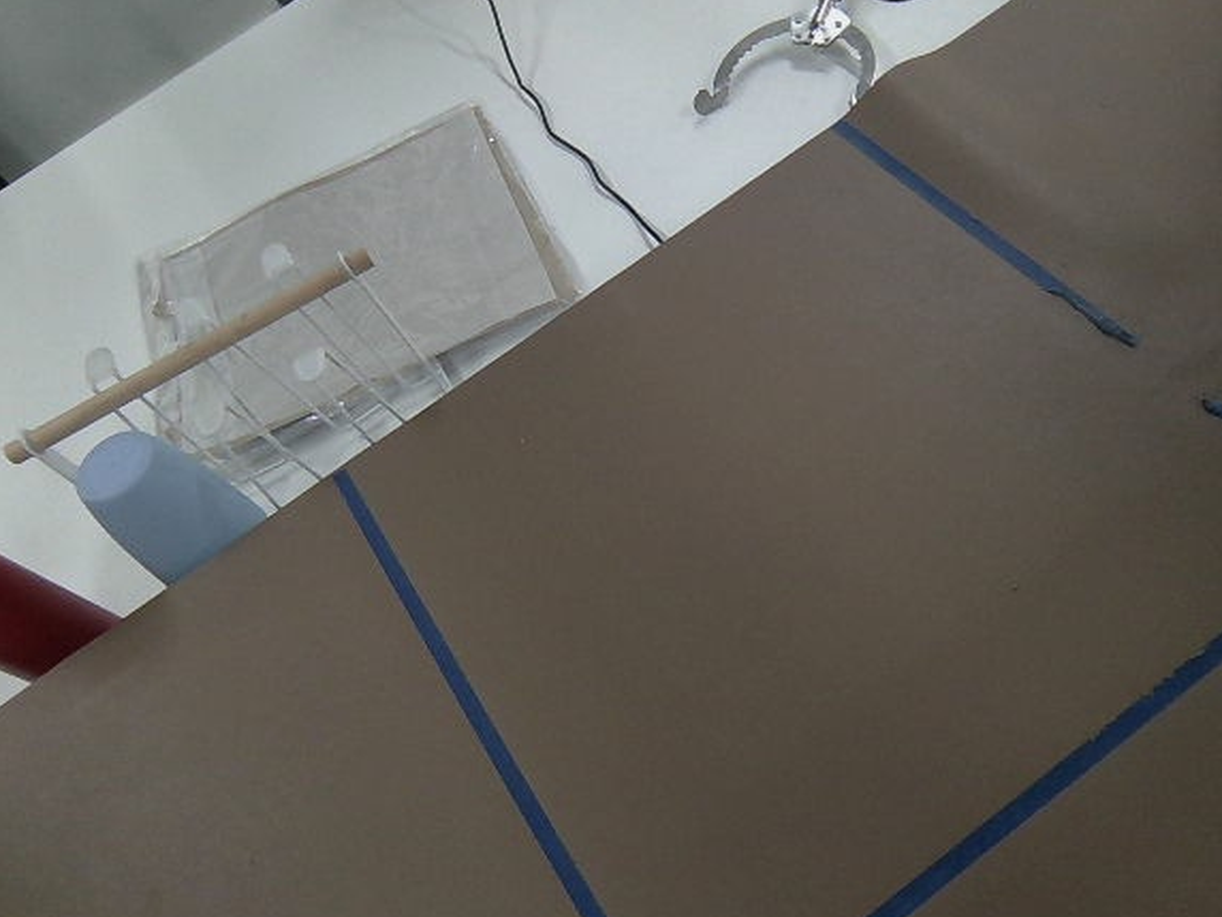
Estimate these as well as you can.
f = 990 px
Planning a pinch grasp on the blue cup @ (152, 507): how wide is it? 6.7 cm
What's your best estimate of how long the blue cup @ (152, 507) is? 9.4 cm
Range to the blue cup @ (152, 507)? 60.1 cm
